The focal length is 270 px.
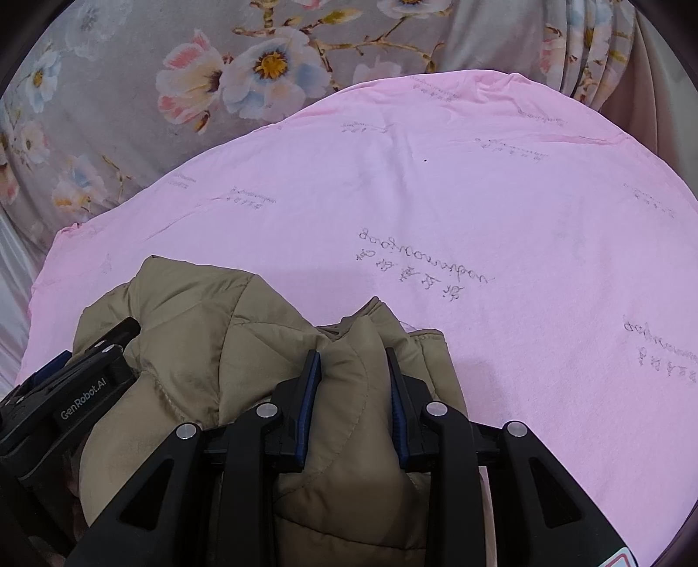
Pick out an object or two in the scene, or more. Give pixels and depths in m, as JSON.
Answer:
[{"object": "pink sheet", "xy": [502, 196], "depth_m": 0.202}]

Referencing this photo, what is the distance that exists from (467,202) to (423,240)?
63 millimetres

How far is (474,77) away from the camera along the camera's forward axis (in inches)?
14.51

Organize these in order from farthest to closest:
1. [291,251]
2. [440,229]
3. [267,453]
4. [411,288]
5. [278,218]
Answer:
[278,218] > [291,251] > [440,229] > [411,288] > [267,453]

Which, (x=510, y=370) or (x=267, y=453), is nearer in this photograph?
(x=267, y=453)

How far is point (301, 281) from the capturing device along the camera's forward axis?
0.19 m

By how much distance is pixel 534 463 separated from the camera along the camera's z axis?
0.05m

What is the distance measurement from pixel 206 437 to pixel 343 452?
0.148ft

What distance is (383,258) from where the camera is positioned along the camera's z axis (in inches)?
7.28

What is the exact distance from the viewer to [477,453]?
0.06m

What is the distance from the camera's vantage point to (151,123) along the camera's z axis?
377mm

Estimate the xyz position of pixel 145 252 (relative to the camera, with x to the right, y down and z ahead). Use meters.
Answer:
(-0.305, -0.058, 0.316)

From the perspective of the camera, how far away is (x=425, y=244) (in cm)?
18.5

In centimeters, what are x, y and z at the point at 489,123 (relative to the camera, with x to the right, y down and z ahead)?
(21.0, -25.6, 31.5)

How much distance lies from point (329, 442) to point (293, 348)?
0.05 metres

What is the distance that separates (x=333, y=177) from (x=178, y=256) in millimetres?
205

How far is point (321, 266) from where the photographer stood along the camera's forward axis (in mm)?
195

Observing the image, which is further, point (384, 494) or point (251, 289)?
point (251, 289)
